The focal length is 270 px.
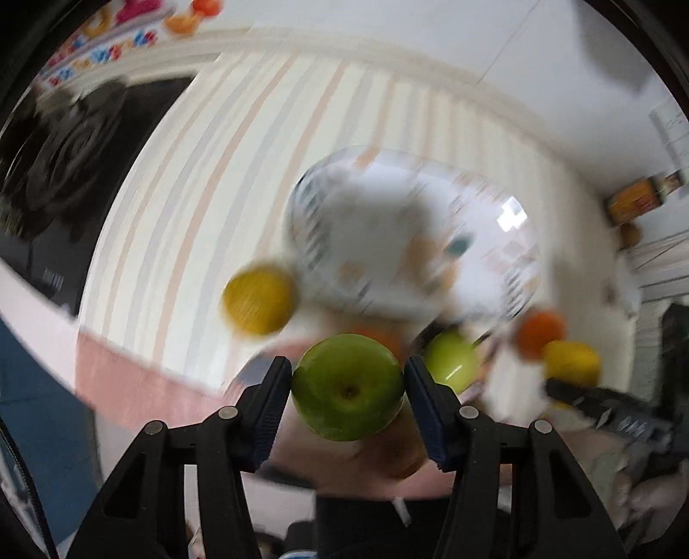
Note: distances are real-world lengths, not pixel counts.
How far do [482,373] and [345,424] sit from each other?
0.765 ft

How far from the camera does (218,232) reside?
248 millimetres

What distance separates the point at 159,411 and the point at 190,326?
0.108 meters

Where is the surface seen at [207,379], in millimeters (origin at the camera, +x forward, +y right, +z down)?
(226, -137, 87)

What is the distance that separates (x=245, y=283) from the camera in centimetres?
19.3

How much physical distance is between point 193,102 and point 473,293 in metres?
0.457

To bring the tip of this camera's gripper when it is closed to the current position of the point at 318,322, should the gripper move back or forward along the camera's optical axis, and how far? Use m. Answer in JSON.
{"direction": "forward", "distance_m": 0.120}

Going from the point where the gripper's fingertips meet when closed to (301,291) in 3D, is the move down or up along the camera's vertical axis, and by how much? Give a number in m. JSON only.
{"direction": "up", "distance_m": 0.036}

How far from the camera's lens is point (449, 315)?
0.269 m

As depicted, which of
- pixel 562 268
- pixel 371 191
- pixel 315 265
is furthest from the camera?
pixel 562 268

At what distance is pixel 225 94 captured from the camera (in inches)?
10.77

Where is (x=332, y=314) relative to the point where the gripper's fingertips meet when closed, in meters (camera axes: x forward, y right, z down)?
(0.123, -0.013, -0.014)

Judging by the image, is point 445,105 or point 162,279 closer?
point 162,279

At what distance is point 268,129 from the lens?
273 mm

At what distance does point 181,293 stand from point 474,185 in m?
0.351

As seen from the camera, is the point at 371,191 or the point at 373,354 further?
the point at 371,191

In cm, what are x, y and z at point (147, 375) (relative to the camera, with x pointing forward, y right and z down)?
(21.5, -21.4, 9.0)

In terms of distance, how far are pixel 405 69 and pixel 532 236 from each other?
323 mm

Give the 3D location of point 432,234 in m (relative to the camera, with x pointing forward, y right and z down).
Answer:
(0.273, 0.094, -0.063)

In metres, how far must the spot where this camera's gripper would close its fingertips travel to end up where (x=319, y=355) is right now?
0.024

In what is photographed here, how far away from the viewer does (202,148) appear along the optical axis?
25.8 centimetres

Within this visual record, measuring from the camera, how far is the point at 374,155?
25.8 cm

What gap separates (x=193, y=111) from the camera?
26.3cm

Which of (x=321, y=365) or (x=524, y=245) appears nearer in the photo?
(x=321, y=365)

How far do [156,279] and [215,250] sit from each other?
3.06 inches

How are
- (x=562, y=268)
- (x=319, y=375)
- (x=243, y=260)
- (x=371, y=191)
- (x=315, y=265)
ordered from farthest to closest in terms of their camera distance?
(x=562, y=268), (x=371, y=191), (x=243, y=260), (x=315, y=265), (x=319, y=375)

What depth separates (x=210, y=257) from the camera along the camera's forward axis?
0.800 feet
